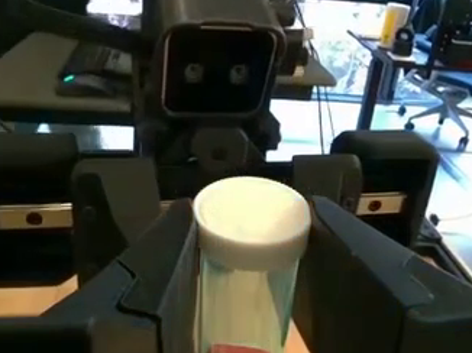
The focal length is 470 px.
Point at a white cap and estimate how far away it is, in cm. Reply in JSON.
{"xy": [252, 216], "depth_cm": 9.3}
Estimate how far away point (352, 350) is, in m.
0.074
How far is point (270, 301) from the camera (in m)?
0.094
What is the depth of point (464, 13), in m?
2.062
